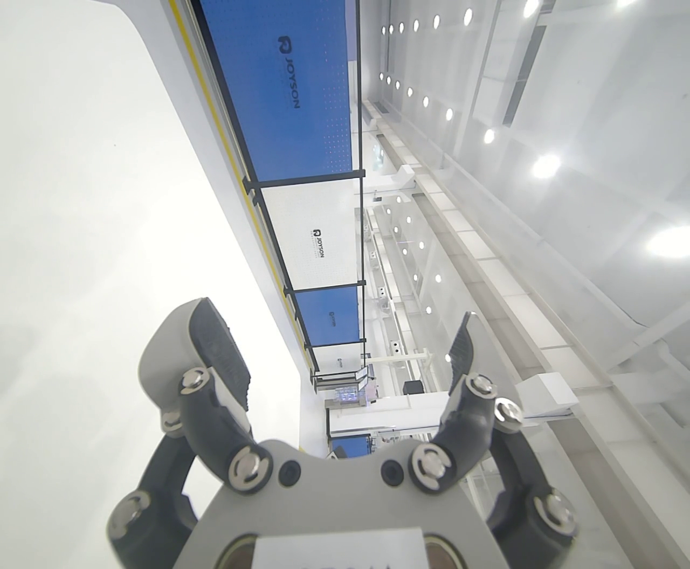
The distance from the camera to the surface at column 426, row 376 exceeds that to the surface at column 323, row 145 by two hundred seventy-nine centimetres.
The Euclidean distance from the surface at column 323, row 145 to the surface at column 344, row 261 measures one hundred eight centimetres.
The surface at column 494, row 93 has a depth from the camera of three hundred fifty-one centimetres.
From the viewpoint of this photo, the surface at column 344, row 261 is two hundred sixty-one centimetres away.
Relative to the camera, the surface at column 575, row 61 sits at a depth of two hundred forty-three centimetres.
The surface at column 135, row 400 lies at roughly twenty-four centimetres from the camera.
